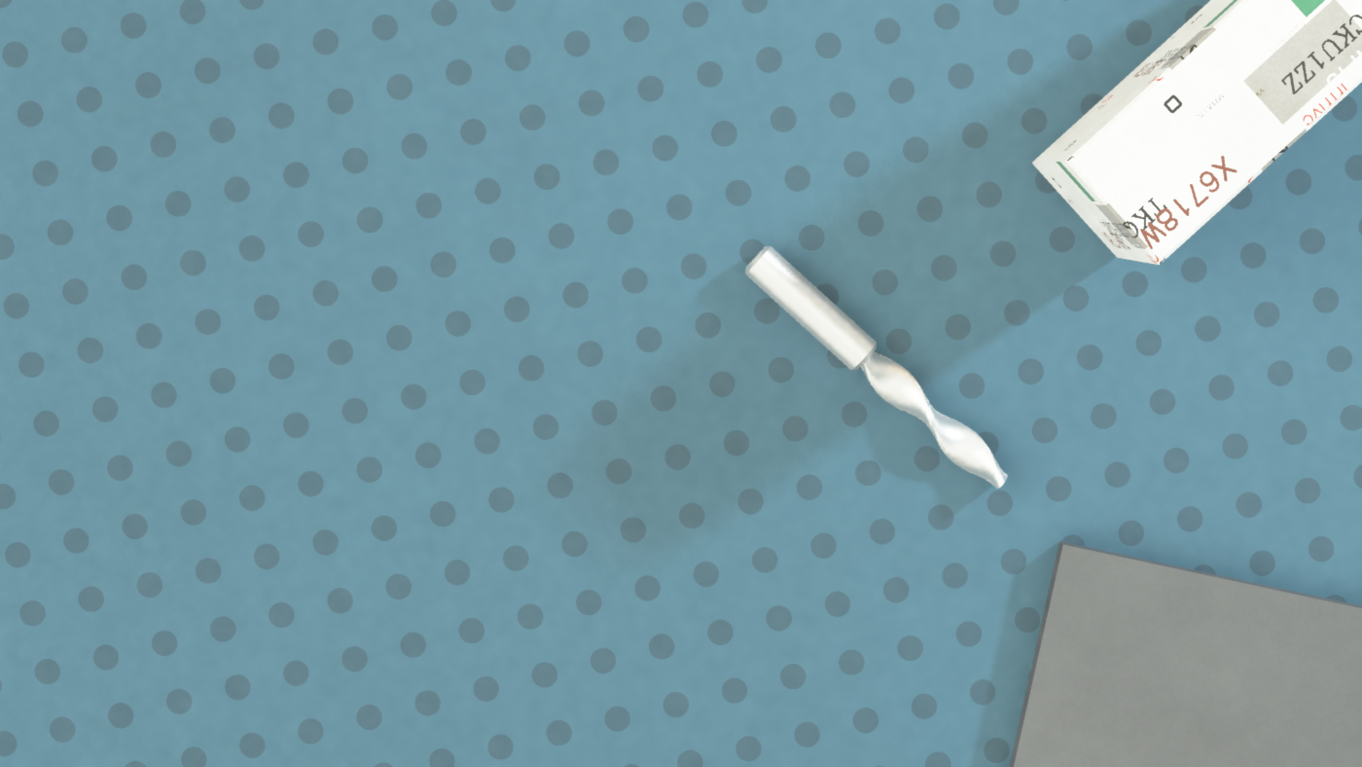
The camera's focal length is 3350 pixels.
Looking through the camera, the spot at pixel (563,242) is about 0.78 meters away.
The depth of the spot at pixel (1048,628) is 0.78 meters.
The 3D distance between the spot at pixel (1230,46) and the spot at pixel (615,706) comes to 0.21 meters.
The actual distance between the spot at pixel (563,242) and the spot at pixel (1048,628) is close to 0.14 meters.
